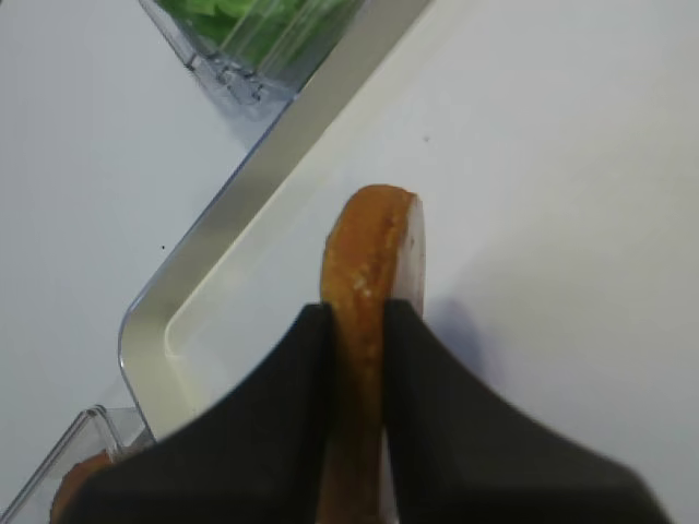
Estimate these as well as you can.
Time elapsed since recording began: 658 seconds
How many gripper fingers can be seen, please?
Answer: Two fingers.
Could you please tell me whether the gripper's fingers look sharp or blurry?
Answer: The dark gripper fingers look blurry and out of focus.
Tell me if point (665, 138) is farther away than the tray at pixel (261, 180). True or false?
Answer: false
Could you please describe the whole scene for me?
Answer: A dark gripper reaches over a pale, shallow tray, with a long orange-brown item that has a pale side between its fingers. A clear container with something leafy and green sits near the top, and part of another clear container with something reddish-brown is at the bottom left. The surface around them is pale.
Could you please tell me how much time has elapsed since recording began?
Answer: 658 seconds.
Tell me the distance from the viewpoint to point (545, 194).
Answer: Somewhere near 22.2 centimetres.
